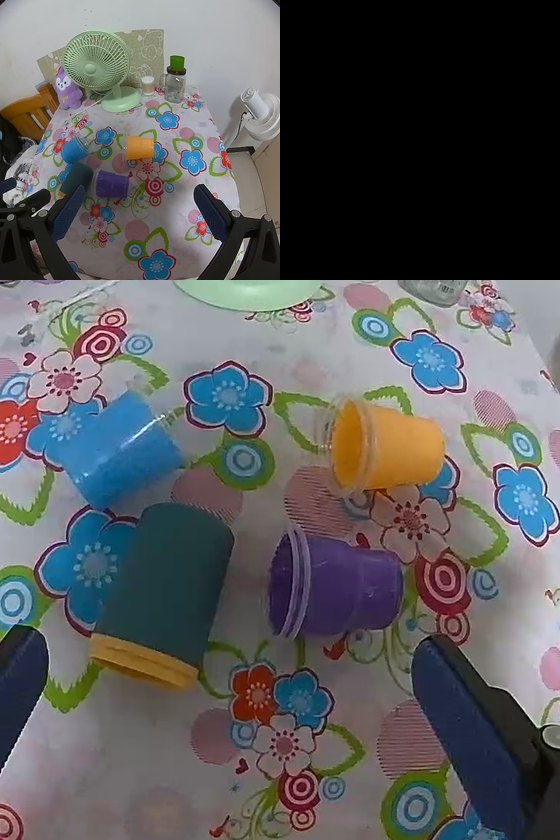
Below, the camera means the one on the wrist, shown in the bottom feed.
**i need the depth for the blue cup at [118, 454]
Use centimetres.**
Around 30.7 centimetres.

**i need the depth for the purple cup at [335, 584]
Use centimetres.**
Around 26.3 centimetres.

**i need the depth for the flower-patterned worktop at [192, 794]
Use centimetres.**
Around 25.8 centimetres.

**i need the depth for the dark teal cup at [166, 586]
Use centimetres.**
Around 26.9 centimetres.

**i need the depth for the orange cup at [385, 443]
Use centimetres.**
Around 31.6 centimetres.

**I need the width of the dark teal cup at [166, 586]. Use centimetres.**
Around 6.3 centimetres.

